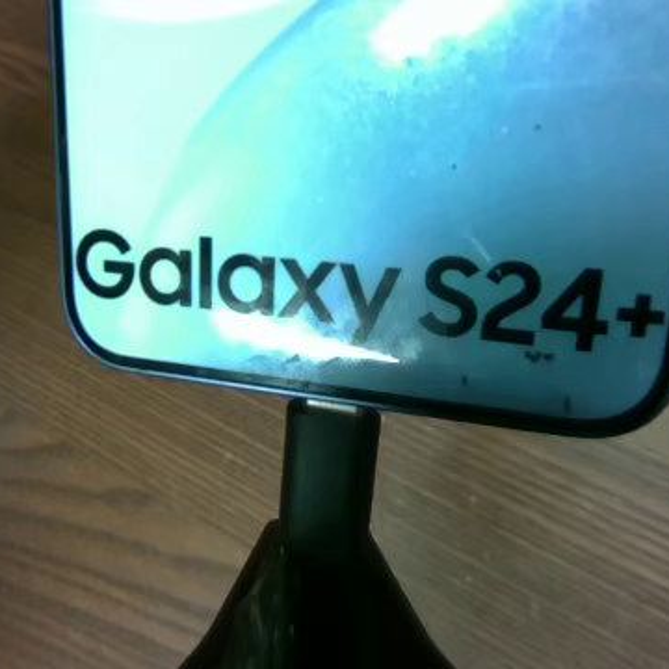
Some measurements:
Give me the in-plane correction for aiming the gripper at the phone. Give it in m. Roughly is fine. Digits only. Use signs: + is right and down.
+0.01, -0.06
